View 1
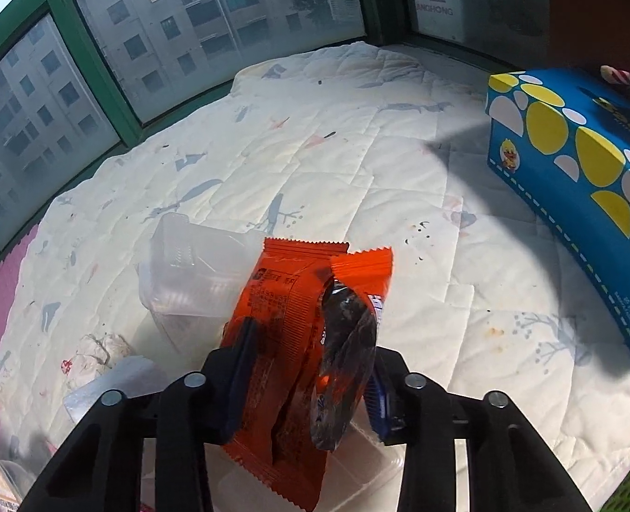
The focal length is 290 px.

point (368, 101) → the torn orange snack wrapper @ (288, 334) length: 31.9 centimetres
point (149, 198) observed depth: 31.2 centimetres
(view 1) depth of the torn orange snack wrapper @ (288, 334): 10.4 centimetres
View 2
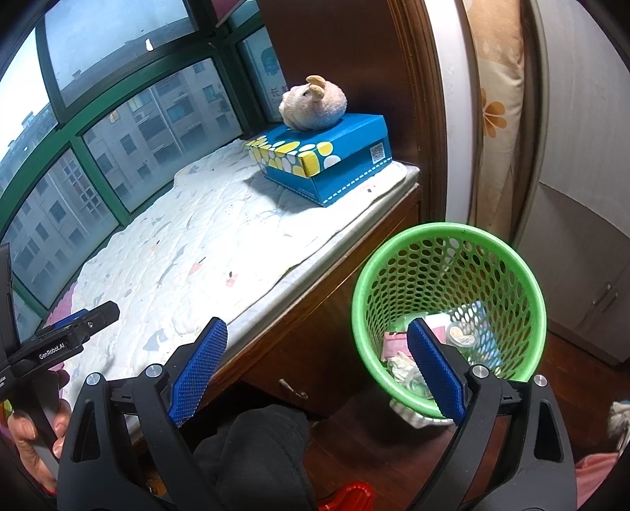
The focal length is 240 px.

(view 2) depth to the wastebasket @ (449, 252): 35.4 centimetres
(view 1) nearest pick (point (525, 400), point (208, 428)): point (208, 428)
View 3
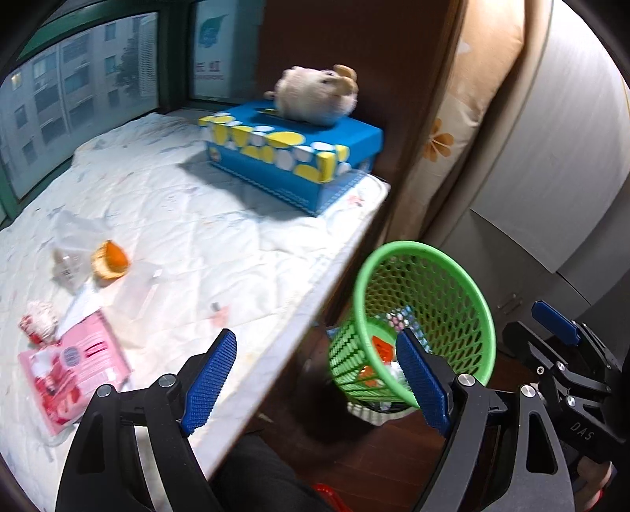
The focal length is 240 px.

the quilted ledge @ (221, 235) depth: 25.8 centimetres
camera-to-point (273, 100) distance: 34.5 centimetres
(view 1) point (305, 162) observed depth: 26.7 centimetres
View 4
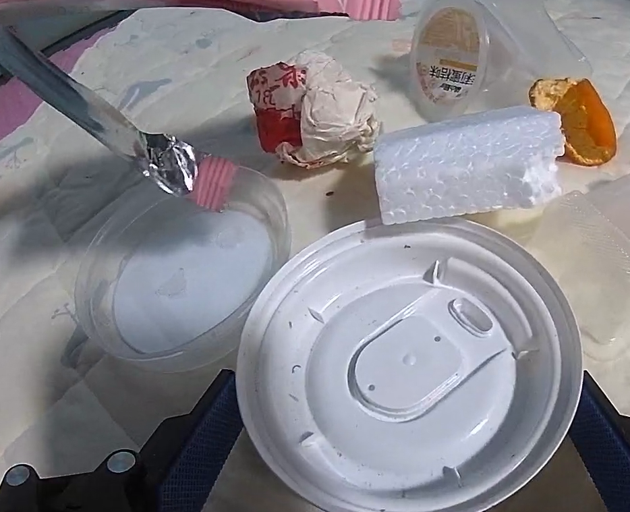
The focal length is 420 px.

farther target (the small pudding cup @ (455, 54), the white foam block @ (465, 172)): the small pudding cup
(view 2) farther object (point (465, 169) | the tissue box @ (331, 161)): point (465, 169)
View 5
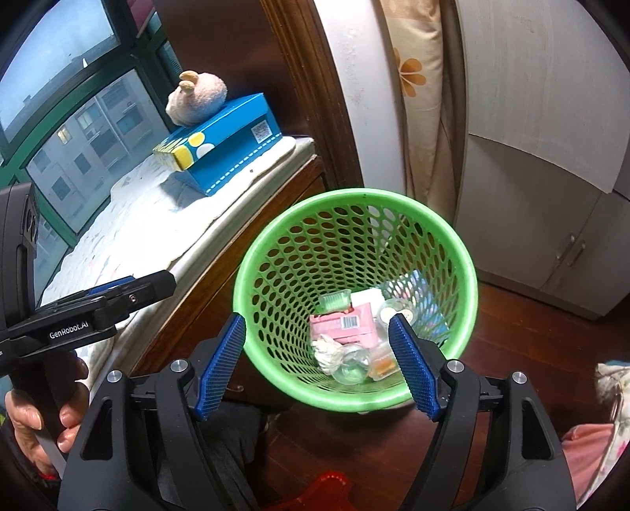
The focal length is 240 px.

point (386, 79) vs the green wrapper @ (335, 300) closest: the green wrapper @ (335, 300)
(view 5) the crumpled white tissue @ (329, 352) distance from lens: 36.1 centimetres
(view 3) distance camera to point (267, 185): 29.9 centimetres
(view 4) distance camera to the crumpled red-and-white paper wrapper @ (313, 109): 15.0 centimetres
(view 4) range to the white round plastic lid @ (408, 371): 11.9 centimetres
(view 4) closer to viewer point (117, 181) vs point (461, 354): point (461, 354)
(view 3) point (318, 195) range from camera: 26.1 centimetres
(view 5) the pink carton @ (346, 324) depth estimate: 39.3 centimetres
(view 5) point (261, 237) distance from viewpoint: 30.0 centimetres
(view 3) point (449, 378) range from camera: 7.2 centimetres
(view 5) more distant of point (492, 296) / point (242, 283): point (492, 296)
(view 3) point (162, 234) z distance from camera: 25.1 centimetres
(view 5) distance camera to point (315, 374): 30.2 centimetres
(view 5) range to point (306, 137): 35.4 centimetres
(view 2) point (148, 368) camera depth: 6.4 centimetres
